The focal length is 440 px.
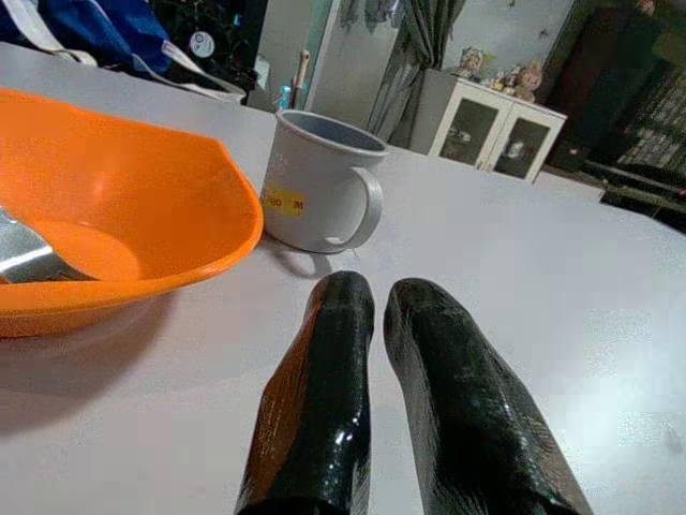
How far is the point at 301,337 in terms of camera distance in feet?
0.249

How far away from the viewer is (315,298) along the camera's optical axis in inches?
3.55

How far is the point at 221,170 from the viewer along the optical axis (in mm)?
249

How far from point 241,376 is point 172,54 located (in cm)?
71.9

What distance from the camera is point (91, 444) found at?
137mm

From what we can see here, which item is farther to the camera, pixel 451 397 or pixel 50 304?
pixel 50 304

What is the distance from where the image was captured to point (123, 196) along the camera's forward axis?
249 millimetres

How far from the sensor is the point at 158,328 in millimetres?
191

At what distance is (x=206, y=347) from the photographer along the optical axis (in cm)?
19.0

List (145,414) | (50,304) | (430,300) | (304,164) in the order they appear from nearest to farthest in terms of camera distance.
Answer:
(430,300)
(50,304)
(145,414)
(304,164)

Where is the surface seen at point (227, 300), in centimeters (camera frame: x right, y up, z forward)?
(-5.9, -2.5, 22.2)

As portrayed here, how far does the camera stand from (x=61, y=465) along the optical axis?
0.129 metres

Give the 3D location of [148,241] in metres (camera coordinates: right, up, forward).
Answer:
(-0.107, 0.006, 0.237)

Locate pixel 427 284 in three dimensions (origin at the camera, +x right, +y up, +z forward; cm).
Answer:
(1.8, -0.7, 9.4)

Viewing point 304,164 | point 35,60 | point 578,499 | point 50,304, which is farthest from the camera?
point 35,60

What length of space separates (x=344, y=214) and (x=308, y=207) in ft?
0.092

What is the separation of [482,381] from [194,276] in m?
0.115

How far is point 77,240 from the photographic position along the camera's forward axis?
226 mm

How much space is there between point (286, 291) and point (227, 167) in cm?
7.8

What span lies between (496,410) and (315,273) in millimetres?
223

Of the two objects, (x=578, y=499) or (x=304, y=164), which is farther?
(x=304, y=164)

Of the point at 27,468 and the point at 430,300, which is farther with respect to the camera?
the point at 27,468
